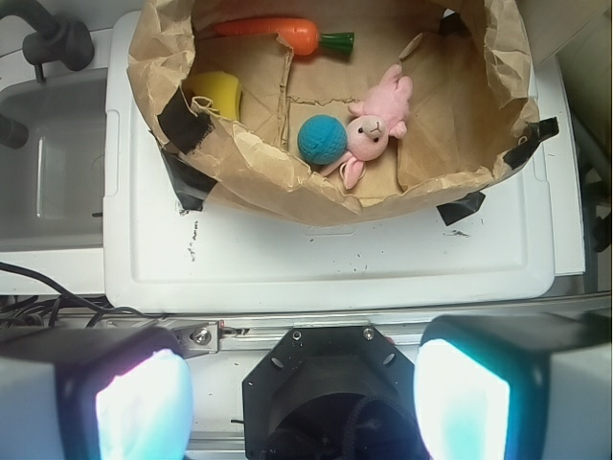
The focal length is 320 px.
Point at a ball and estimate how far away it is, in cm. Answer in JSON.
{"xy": [322, 136], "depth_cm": 24.7}
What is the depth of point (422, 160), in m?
0.278
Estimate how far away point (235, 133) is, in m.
0.162
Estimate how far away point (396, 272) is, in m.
0.278
